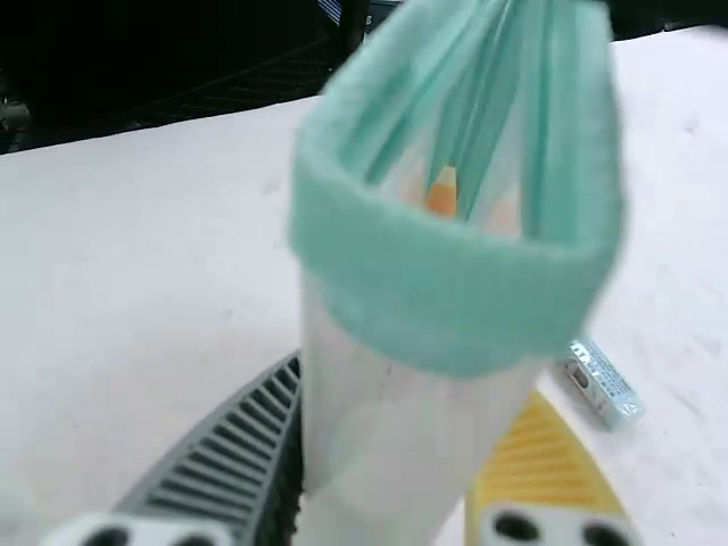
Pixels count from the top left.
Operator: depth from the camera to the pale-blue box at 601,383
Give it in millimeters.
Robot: Roughly 245 millimeters.
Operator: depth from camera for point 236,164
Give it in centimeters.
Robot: Roughly 38.2 centimeters.
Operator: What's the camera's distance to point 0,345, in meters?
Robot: Roughly 0.278 meters.
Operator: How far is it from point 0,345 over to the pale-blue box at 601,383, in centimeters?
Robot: Roughly 31.1 centimeters.
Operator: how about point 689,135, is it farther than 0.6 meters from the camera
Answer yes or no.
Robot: No.
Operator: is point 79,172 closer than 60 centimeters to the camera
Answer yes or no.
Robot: Yes.
